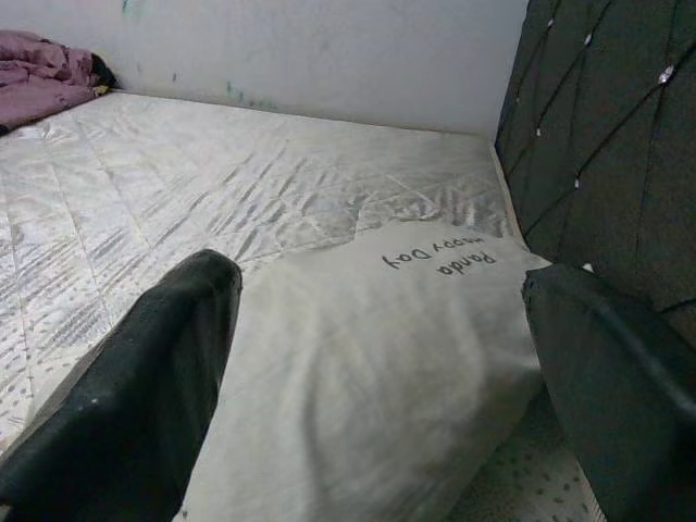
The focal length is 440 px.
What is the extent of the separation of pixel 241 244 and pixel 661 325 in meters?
0.77

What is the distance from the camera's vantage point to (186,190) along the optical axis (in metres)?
0.94

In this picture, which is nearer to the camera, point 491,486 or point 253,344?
point 253,344

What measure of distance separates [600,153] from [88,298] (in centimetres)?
74.8

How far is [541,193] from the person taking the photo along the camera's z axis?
2.635 ft

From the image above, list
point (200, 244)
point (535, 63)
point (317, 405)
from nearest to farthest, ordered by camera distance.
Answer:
point (317, 405) < point (200, 244) < point (535, 63)

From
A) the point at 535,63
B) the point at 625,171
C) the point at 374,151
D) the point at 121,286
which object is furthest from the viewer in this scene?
the point at 374,151

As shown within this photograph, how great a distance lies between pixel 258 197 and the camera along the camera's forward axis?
0.94m

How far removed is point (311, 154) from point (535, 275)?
43.13 inches

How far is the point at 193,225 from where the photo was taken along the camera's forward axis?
83.3 cm

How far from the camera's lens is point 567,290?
85mm

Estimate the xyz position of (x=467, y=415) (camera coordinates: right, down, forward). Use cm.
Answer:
(9.9, 13.6, 37.5)

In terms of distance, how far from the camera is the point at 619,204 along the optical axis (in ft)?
1.67

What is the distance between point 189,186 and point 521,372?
0.79m

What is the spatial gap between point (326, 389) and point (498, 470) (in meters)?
0.24

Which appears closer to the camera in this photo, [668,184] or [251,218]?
[668,184]

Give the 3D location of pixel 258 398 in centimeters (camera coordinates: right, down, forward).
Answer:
(-7.1, 11.0, 33.9)

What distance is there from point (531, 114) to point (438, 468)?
833 mm

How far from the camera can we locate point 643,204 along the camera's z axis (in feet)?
1.51

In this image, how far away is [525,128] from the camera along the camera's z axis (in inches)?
38.54

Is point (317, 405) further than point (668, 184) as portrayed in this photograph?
No

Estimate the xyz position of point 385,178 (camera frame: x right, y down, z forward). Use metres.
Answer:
(0.084, -0.185, 1.065)

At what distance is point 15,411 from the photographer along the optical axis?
493 mm
